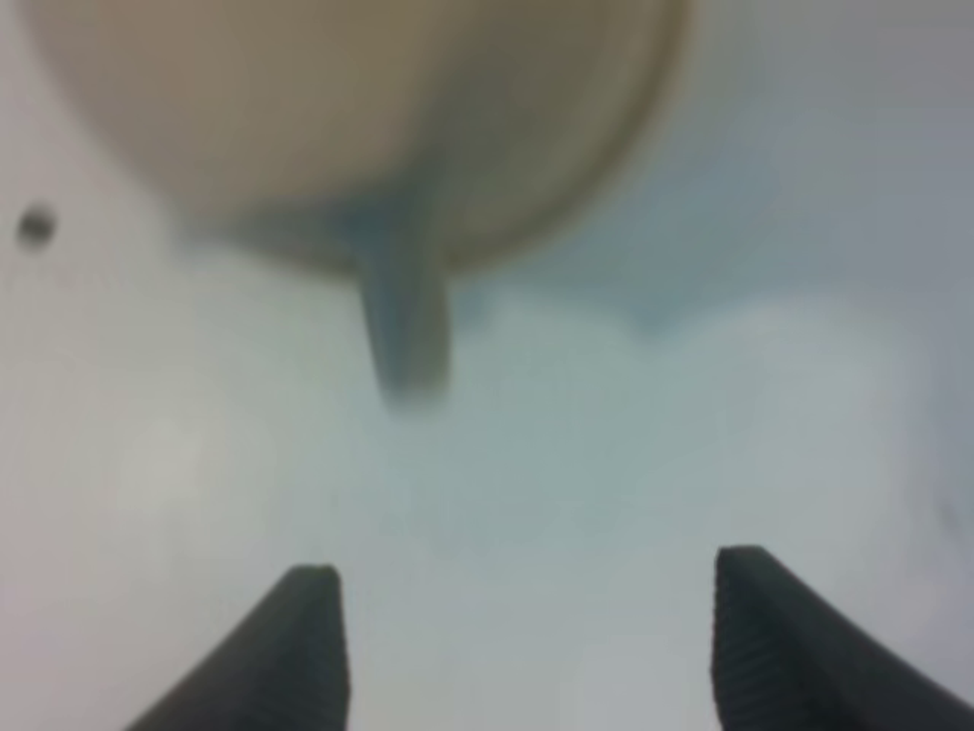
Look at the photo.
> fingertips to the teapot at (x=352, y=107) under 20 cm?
Yes
